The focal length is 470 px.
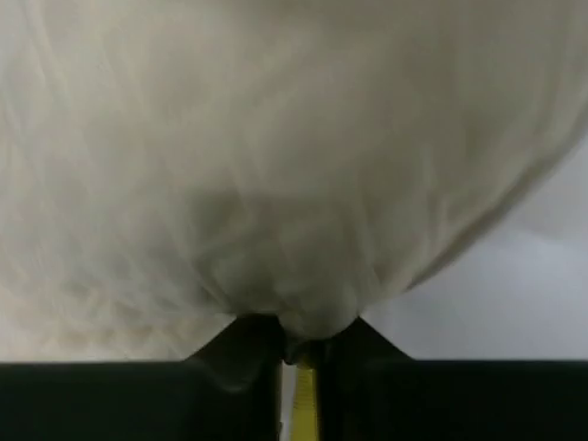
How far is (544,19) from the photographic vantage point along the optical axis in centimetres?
11.2

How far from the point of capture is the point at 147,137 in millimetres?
148

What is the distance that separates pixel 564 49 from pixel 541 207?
4.4 cm

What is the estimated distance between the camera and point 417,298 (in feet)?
0.55

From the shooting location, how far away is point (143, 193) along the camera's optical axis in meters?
0.15

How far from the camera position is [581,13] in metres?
0.11

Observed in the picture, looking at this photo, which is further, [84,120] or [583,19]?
[84,120]

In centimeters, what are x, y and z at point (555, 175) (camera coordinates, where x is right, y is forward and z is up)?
(7.3, 12.7, 1.3)

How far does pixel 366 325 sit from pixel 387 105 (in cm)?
6.0

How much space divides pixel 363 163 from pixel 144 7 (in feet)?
0.28

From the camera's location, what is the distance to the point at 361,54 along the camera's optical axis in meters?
0.12

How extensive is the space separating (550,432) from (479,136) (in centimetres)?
10.6

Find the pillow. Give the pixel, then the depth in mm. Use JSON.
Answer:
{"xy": [275, 134], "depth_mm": 133}

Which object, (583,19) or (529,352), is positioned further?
(529,352)

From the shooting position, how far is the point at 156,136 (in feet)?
0.48

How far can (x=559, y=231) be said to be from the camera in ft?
0.44

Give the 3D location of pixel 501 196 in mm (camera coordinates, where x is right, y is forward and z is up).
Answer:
(59, 132, 7)
